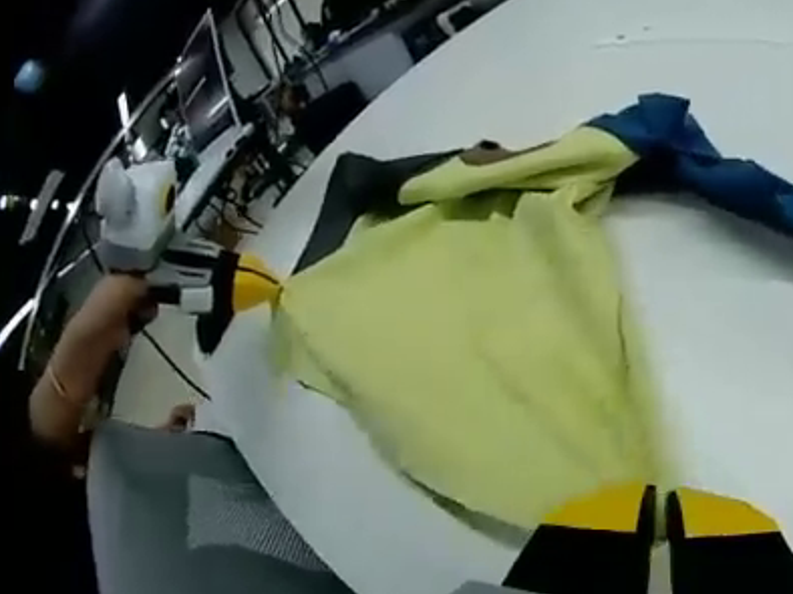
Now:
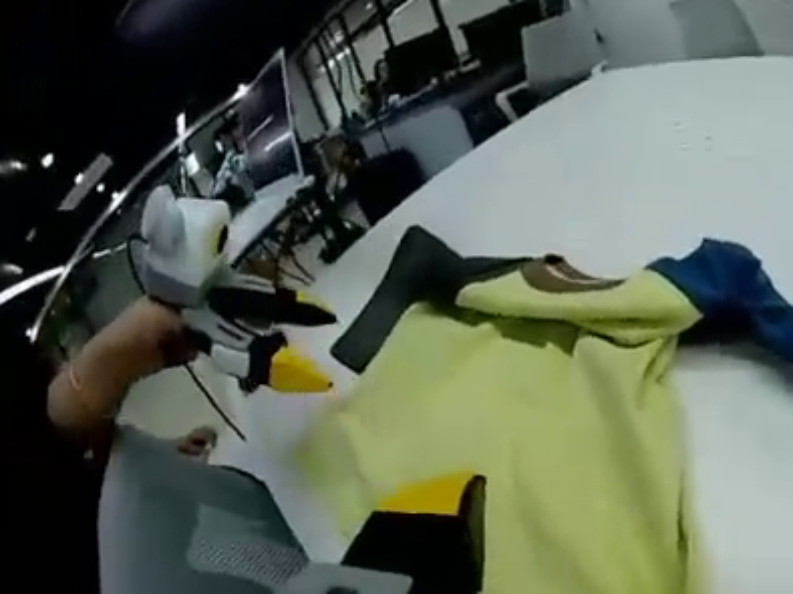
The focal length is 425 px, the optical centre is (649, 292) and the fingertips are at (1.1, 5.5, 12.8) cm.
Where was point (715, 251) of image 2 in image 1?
[650, 103]
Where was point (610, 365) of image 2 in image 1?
[549, 213]
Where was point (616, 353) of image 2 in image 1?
[555, 200]
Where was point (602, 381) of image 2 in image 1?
[542, 230]
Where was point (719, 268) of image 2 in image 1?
[653, 115]
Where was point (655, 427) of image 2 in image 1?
[593, 258]
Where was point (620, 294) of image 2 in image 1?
[557, 149]
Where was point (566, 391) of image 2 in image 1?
[509, 248]
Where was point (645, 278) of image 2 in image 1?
[581, 133]
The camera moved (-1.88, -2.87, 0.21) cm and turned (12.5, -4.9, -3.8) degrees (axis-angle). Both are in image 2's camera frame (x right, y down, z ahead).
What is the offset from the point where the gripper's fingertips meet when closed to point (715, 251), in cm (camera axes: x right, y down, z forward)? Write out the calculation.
In image 1: (650, 103)
Lens distortion: too large to triangulate
Depth by eye ≈ 25.7 cm
Right of the camera = (x - centre x) × depth / focal length = (715 - 649) × 25.7 / 425 = 4.0 cm
Down from the camera = (y - centre y) × depth / focal length = (251 - 292) × 25.7 / 425 = -2.5 cm
Offset = (right, down, depth) - fingertips = (4.0, -2.5, 25.7) - (1.1, 5.5, 12.8) = (2.9, -8.0, 12.9) cm
Between the fingers? no
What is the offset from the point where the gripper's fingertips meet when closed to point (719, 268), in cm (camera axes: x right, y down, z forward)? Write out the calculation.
In image 1: (653, 115)
Lens distortion: too large to triangulate
Depth by eye ≈ 24.9 cm
Right of the camera = (x - centre x) × depth / focal length = (719 - 649) × 24.9 / 425 = 4.1 cm
Down from the camera = (y - centre y) × depth / focal length = (268 - 292) × 24.9 / 425 = -1.4 cm
Offset = (right, down, depth) - fingertips = (4.1, -1.4, 24.9) - (1.1, 5.5, 12.8) = (3.0, -6.9, 12.1) cm
Between the fingers? no
